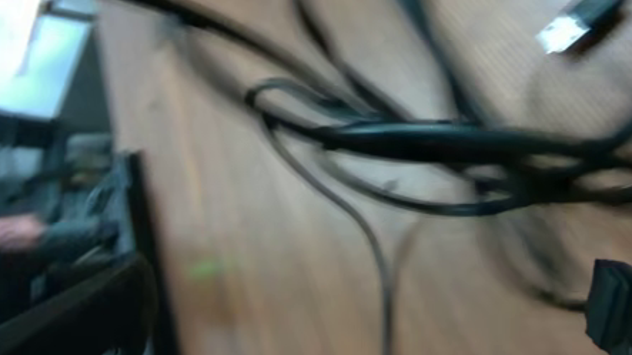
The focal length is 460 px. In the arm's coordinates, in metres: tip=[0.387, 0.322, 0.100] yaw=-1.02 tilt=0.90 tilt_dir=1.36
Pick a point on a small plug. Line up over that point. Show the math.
Small plug: pixel (591, 16)
Going straight down, the gripper lands at: (576, 236)
Error right in the picture ≈ 0.011 m
Error up in the picture ≈ 0.083 m
Picture right, in the arm's axes = (cos(yaw), sin(yaw)) = (cos(-1.02), sin(-1.02)) = (0.523, -0.852)
Picture up, in the arm's axes = (-sin(yaw), cos(yaw)) = (0.852, 0.523)
Move = error right · picture right + error up · picture up = 0.011 · (0.523, -0.852) + 0.083 · (0.852, 0.523) = (0.076, 0.034) m
New position = tip + move = (0.387, 0.322) + (0.076, 0.034) = (0.463, 0.356) m
Distance to move = √(0.076² + 0.034²) = 0.083 m
Lined up before the move (within 0.02 m)? 0.083 ≥ 0.02, so no
